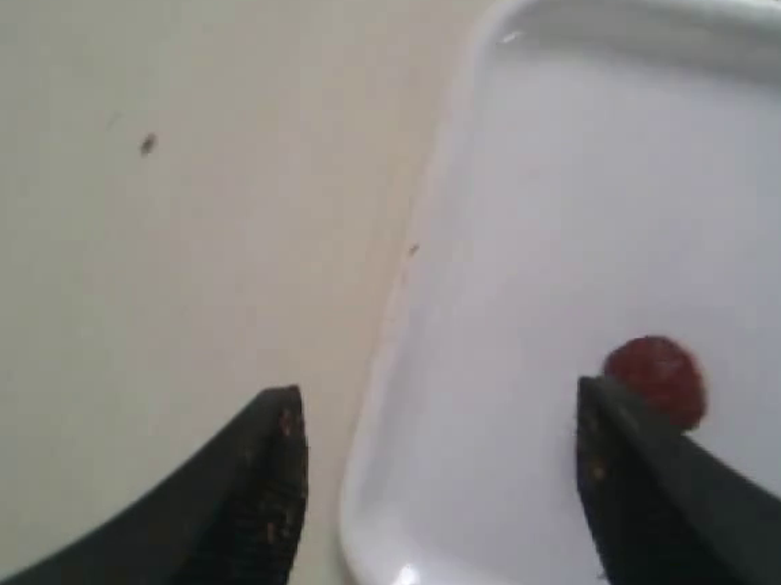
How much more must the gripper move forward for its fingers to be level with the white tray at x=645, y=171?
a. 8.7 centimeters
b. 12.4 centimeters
a
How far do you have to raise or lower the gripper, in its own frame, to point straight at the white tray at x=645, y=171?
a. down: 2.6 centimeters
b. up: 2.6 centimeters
b
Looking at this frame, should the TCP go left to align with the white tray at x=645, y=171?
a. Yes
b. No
b
